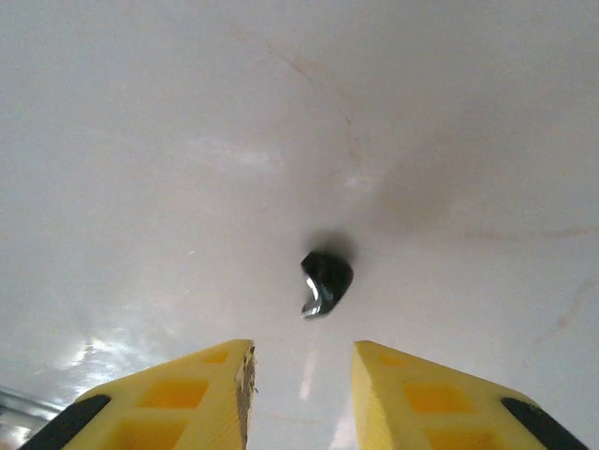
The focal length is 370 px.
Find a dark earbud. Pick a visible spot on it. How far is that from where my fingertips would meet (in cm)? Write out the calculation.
Where the fingertips would meet: at (303, 356), depth: about 9.4 cm
Dark earbud: at (326, 279), depth: about 10.9 cm
Ahead = object depth - fingertip depth = 10.9 - 9.4 = 1.5 cm
Right of the fingertips: about 0.7 cm
Down from the fingertips: about -1.7 cm
Distance = sqrt(ahead^2 + right^2 + down^2) = sqrt(1.5^2 + 0.7^2 + (-1.7)^2) = 2.4 cm
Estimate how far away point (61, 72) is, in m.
0.099
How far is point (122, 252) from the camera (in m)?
0.139
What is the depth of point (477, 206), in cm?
9.5
